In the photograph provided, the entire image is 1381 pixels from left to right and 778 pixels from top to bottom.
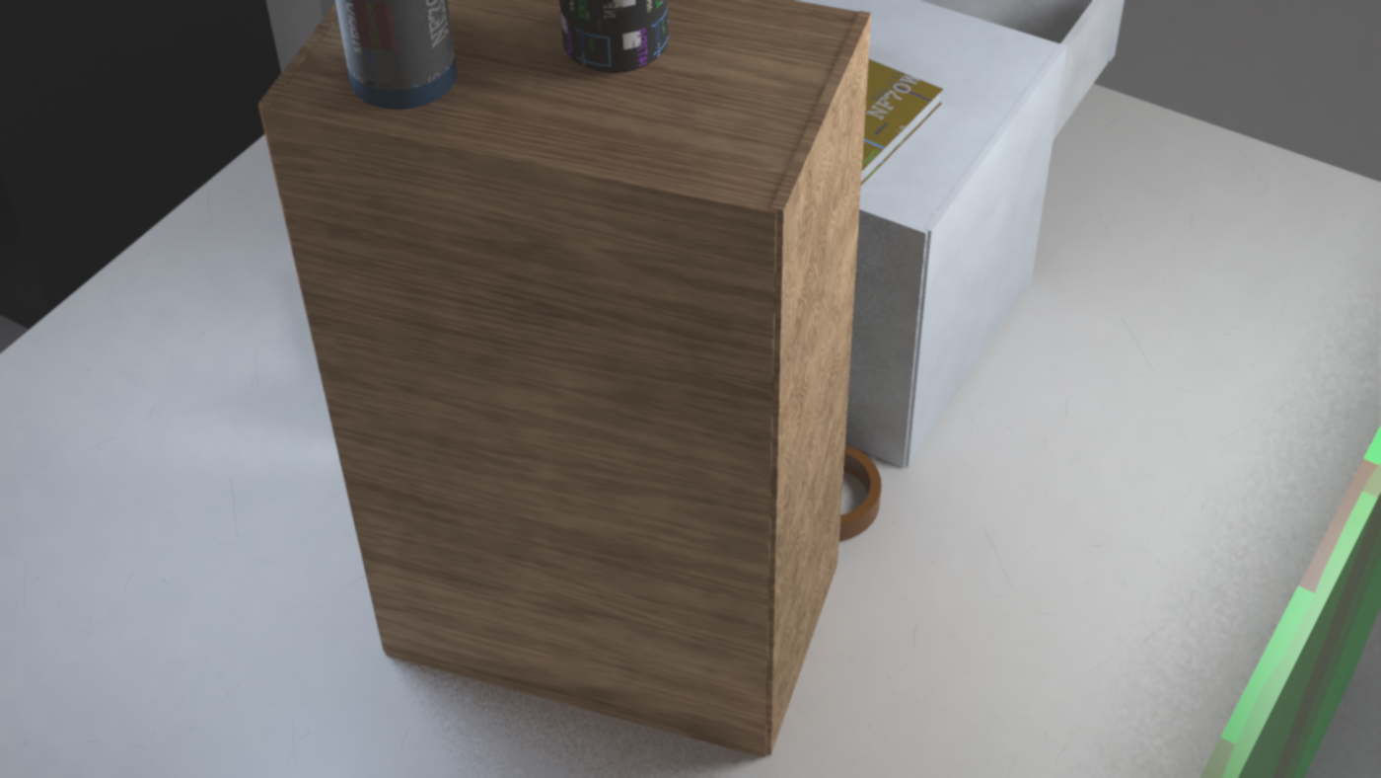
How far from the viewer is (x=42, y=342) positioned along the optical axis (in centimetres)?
182.8

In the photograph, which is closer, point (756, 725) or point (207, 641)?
point (756, 725)

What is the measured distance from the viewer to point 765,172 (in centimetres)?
111.4

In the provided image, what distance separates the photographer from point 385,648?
1.564 metres

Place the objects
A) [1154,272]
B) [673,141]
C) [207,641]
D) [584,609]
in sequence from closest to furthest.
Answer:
[673,141] < [584,609] < [207,641] < [1154,272]

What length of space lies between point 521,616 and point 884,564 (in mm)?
335

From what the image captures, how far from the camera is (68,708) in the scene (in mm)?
1542

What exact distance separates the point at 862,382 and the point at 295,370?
53.7 centimetres

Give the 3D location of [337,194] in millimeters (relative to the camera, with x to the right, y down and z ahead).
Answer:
(-219, -120, 1195)

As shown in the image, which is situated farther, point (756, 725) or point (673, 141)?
point (756, 725)

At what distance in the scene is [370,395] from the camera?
4.364 feet

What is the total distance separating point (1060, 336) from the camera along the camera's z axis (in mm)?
1810

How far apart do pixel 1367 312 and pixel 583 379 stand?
0.920 metres

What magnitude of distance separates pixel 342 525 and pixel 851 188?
61.2 centimetres

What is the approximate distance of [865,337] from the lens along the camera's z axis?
5.288 ft

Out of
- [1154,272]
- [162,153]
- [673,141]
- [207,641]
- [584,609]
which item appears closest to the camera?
[673,141]

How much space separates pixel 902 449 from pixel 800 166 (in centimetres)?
60.8

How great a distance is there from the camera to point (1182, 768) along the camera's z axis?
1.486m

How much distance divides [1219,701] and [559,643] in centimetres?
52.6

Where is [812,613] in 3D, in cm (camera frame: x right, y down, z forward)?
(9.8, 18.1, 154.7)

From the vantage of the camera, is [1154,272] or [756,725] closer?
[756,725]

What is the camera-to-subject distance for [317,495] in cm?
169.1

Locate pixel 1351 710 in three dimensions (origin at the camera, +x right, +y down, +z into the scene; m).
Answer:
(0.829, 0.402, 2.409)
